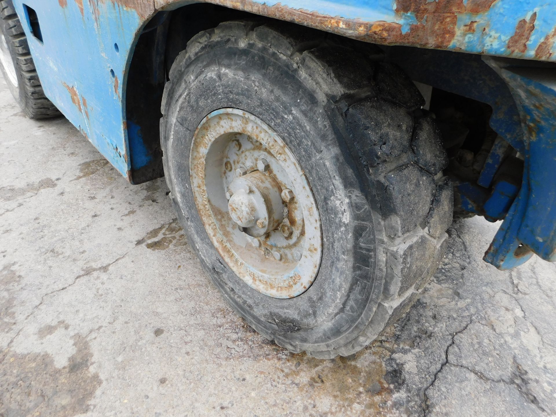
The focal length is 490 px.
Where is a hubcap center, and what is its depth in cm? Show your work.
Position in the image: (256, 203)
Opposite edges: (248, 173), (263, 234)
Size in pixels = √((263 - 248)² + (234 - 173)²) = 63 px
Actual size ≈ 13.5 cm
Depth = focal length × actual size / size in pixels = 490 × 13.5 / 63 = 105.0 cm
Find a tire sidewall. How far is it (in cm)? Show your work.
Position in the image: (322, 170)
Opposite edges: (218, 39), (347, 342)
Size in pixels = √((347 - 218)² + (342 - 39)²) = 329 px
Actual size ≈ 61.5 cm
Depth = focal length × actual size / size in pixels = 490 × 61.5 / 329 = 91.6 cm
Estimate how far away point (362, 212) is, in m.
0.82
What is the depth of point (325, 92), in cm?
79.0
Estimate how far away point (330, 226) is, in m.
0.88
